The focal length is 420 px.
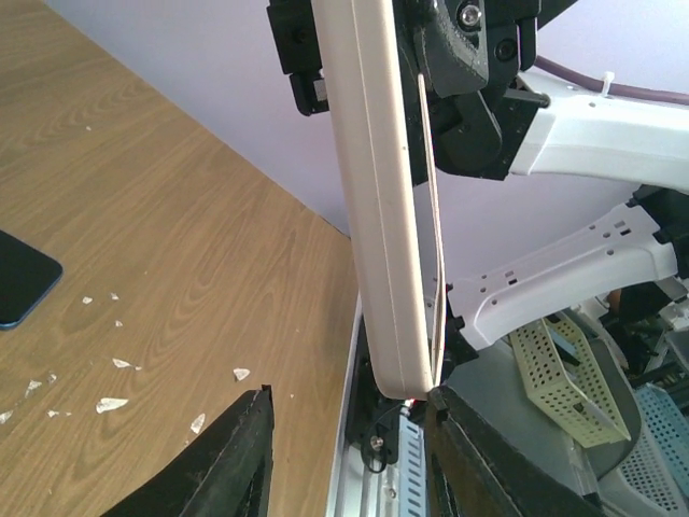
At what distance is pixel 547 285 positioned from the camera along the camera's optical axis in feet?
1.295

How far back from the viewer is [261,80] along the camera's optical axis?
62.0 cm

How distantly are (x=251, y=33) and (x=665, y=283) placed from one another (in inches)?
22.77

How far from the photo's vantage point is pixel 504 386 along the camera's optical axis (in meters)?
0.748

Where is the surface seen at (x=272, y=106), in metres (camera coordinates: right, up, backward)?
(-0.107, 0.239, -0.641)

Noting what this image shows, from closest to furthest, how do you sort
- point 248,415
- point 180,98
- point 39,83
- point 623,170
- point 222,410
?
point 248,415, point 623,170, point 222,410, point 39,83, point 180,98

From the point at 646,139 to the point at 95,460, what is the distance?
0.435 metres

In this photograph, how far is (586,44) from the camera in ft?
1.827

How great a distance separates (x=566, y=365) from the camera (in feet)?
3.060

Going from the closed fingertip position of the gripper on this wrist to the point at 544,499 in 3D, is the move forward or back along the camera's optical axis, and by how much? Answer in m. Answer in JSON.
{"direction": "back", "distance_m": 0.042}

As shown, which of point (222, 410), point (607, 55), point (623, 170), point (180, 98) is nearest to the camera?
point (623, 170)

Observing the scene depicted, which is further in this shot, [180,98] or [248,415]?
[180,98]

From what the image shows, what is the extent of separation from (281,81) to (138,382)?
0.466 metres

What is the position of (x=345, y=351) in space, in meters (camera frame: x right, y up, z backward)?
(0.003, -0.110, -0.528)

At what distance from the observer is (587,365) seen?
911mm

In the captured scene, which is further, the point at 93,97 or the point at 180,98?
the point at 180,98

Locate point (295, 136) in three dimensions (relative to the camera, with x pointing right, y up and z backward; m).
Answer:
(-0.075, 0.200, -0.666)

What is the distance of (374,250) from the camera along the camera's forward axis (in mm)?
82

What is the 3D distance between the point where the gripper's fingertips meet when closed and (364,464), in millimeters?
387

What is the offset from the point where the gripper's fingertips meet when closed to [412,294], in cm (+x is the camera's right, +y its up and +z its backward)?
(1.4, 2.7, 0.5)

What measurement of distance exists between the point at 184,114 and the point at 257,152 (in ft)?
0.415

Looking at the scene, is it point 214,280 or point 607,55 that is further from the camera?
point 607,55

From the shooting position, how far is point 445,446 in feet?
0.257

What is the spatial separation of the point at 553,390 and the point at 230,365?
1.919 feet

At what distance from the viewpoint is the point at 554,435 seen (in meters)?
0.767

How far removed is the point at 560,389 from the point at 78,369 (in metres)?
0.716

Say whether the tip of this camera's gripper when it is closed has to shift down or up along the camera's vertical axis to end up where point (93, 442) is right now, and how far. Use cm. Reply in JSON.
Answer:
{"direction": "down", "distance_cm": 9.1}
